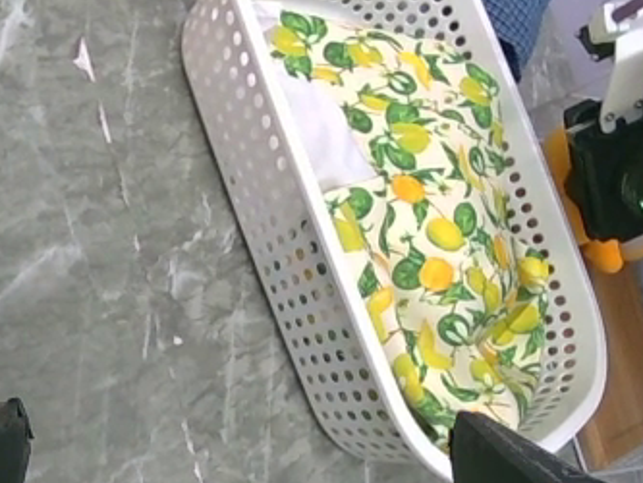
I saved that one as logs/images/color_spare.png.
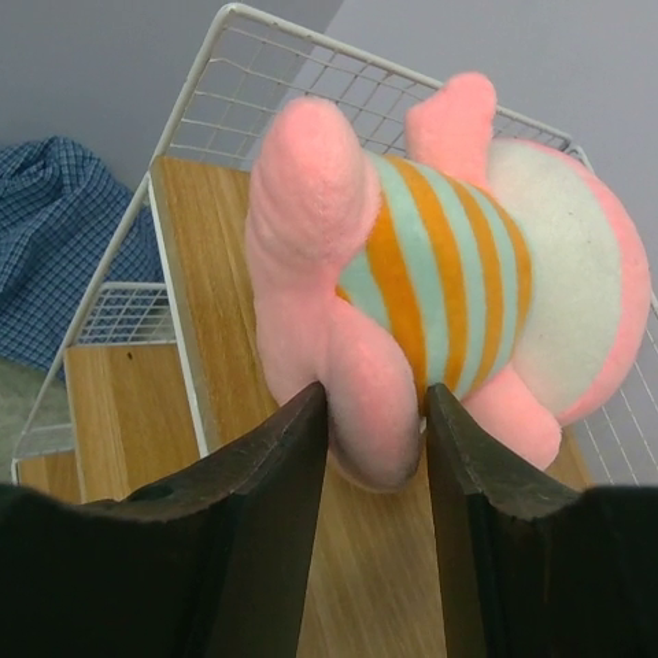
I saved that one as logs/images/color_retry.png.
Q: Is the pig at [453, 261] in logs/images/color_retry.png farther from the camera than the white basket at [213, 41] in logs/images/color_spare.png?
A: no
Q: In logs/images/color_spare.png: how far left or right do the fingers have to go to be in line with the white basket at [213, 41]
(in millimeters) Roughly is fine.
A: 28 left
